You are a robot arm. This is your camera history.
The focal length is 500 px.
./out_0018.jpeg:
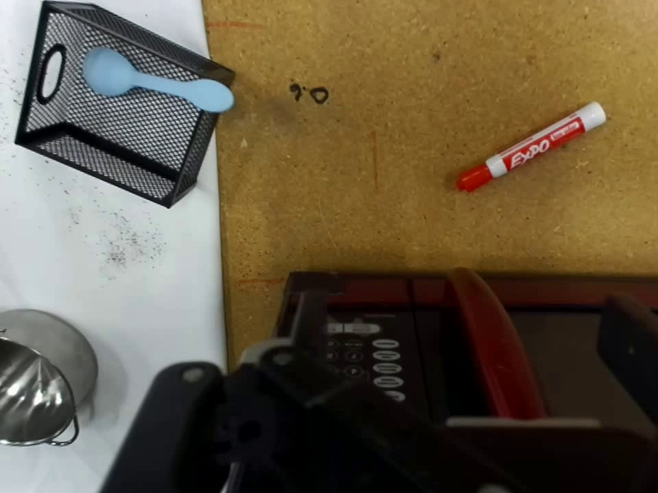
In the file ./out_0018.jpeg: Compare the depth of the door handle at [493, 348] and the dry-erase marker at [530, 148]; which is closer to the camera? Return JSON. {"answer": "door handle"}
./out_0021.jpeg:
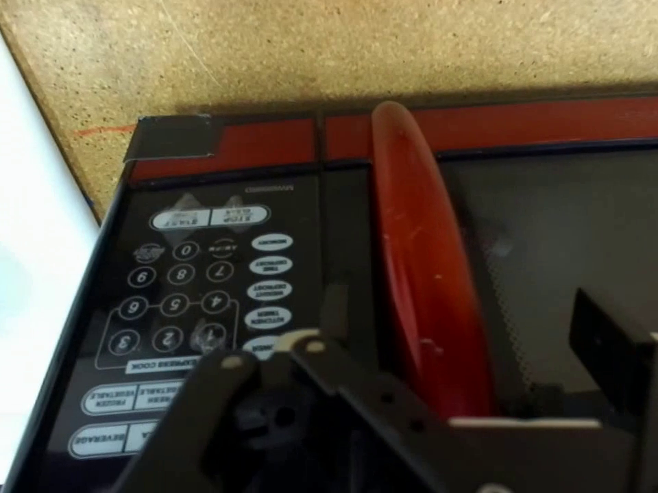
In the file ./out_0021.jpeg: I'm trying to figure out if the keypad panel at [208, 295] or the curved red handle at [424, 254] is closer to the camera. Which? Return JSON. {"answer": "curved red handle"}
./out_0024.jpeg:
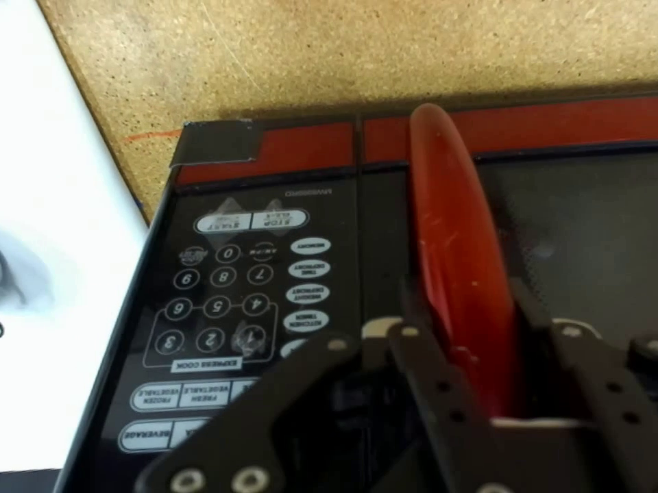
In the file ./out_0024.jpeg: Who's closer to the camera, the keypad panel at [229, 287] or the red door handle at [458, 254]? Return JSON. {"answer": "red door handle"}
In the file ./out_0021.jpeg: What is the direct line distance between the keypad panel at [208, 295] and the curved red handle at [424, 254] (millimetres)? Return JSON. {"answer_mm": 91}
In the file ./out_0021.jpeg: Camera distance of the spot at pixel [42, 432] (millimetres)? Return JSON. {"answer_mm": 167}
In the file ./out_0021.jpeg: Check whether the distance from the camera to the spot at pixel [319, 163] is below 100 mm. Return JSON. {"answer": false}
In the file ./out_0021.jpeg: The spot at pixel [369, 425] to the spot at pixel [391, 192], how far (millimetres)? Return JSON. {"answer_mm": 104}
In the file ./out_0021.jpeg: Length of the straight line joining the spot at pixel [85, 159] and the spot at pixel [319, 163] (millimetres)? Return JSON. {"answer_mm": 176}
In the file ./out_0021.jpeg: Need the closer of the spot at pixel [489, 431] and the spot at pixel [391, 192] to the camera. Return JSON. {"answer": "spot at pixel [489, 431]"}
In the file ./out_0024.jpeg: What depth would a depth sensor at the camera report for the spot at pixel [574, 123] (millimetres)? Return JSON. {"answer_mm": 252}
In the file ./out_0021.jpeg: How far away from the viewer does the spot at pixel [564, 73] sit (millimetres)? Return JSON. {"answer_mm": 294}
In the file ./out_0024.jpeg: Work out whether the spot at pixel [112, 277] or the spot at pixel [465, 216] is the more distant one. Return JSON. {"answer": "spot at pixel [112, 277]"}
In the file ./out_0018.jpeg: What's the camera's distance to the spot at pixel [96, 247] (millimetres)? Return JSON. {"answer_mm": 454}
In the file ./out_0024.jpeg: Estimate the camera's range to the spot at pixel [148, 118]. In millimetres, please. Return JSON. {"answer_mm": 324}
